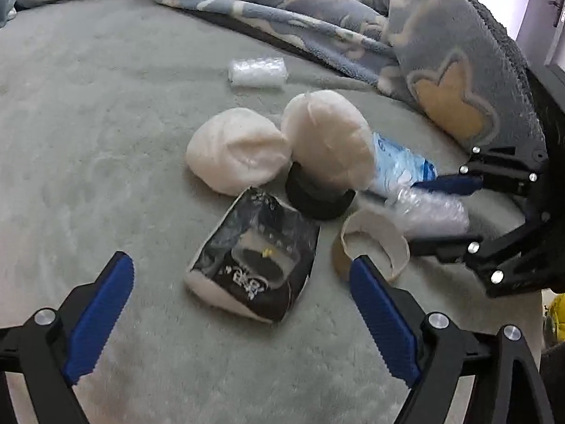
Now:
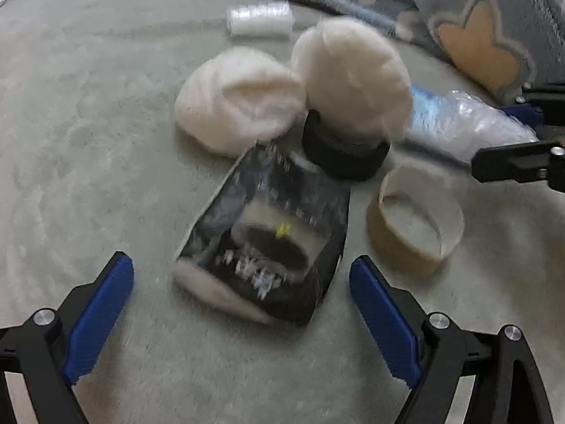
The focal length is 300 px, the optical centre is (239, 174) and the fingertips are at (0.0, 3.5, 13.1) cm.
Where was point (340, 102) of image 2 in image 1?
[318, 158]
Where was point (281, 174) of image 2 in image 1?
[267, 214]
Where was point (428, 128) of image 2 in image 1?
[388, 182]
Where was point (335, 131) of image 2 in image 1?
[312, 179]
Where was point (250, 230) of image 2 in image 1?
[244, 252]
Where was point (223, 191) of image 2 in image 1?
[224, 223]
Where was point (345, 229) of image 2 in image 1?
[313, 255]
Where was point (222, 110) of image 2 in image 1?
[225, 161]
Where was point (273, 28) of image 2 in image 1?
[269, 81]
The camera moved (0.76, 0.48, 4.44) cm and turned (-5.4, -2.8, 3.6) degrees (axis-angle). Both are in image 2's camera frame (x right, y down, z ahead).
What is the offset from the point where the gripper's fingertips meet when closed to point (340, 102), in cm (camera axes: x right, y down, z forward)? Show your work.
In image 1: (318, 158)
Lens distortion: too large to triangulate
Estimated depth ≈ 14.6 cm
Right of the camera ≈ 5.3 cm
Down from the camera ≈ -3.7 cm
Offset = (right, down, depth) - fingertips = (5.3, -3.7, 14.6) - (0.0, 3.5, 13.1) = (5.3, -7.2, 1.5) cm
Would closing now pinch that exact spot? no
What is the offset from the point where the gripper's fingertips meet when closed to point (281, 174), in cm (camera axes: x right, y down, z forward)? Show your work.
In image 1: (267, 214)
Lens distortion: small
Corrected for the turn = (267, 214) rotated by (5.4, 2.8, -3.6) degrees = (283, 183)
Disparity in y = 183 - 174 = 9 px, too small to triangulate
Estimated depth ≈ 12.5 cm
Right of the camera = (x - centre x) · depth / focal length = (281 - 239) · 12.5 / 300 = 1.8 cm
Down from the camera = (y - centre y) · depth / focal length = (174 - 174) · 12.5 / 300 = 0.0 cm
Offset = (right, down, depth) - fingertips = (1.8, 0.0, 12.5) - (0.0, 3.5, 13.1) = (1.8, -3.5, -0.6) cm
Would closing now pinch that exact spot? no
